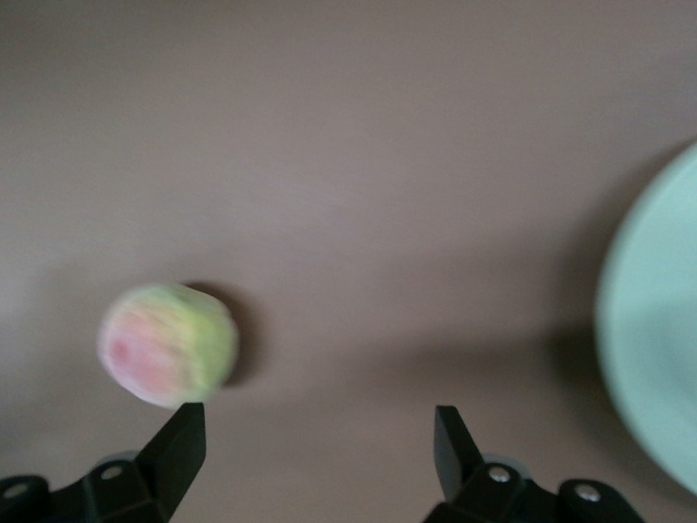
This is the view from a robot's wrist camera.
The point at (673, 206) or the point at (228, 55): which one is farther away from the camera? point at (228, 55)
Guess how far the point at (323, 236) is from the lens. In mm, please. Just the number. 279
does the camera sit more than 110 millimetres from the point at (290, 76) yep
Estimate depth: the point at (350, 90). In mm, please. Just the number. 267
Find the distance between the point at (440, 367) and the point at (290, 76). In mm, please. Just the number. 213
